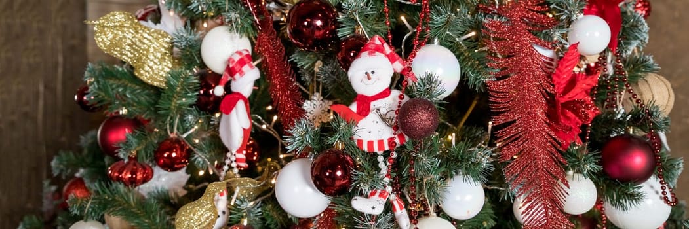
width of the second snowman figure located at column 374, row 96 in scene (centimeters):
10
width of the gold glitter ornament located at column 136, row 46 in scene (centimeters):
6
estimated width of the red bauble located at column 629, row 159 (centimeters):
8
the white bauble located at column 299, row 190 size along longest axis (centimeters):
8
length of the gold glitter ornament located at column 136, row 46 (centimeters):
15
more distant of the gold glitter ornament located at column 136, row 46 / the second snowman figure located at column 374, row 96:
gold glitter ornament
